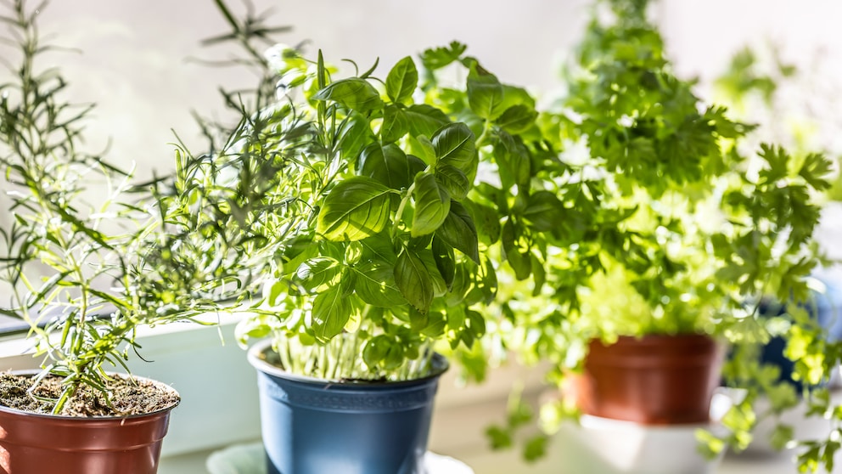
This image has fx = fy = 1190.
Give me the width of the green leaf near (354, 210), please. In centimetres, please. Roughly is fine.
3
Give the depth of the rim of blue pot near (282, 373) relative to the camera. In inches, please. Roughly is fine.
30
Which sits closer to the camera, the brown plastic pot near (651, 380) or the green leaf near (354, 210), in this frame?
green leaf
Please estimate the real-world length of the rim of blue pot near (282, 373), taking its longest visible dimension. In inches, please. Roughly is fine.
5
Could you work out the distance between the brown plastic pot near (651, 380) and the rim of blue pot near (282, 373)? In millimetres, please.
402
